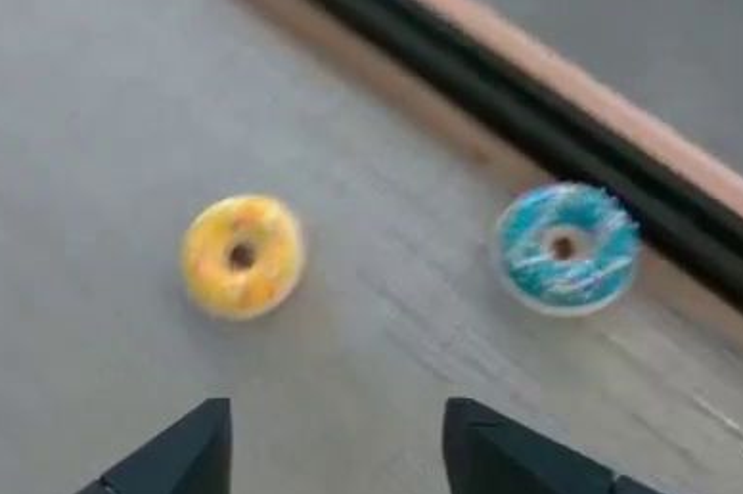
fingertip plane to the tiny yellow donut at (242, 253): 0.150 m
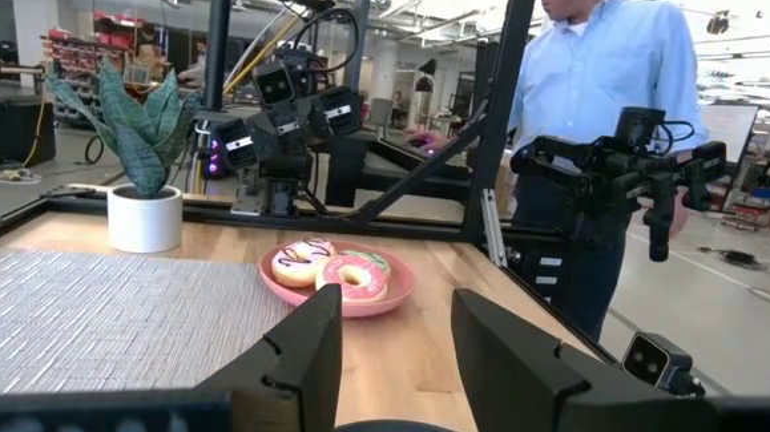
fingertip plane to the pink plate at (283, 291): 0.328 m
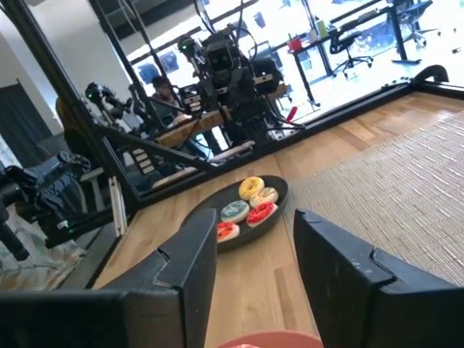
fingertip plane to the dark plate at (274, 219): 0.321 m
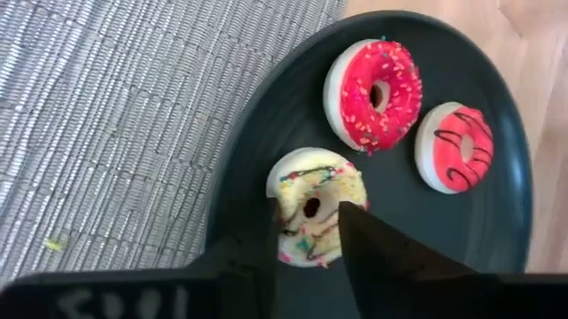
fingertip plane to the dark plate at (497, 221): 0.074 m
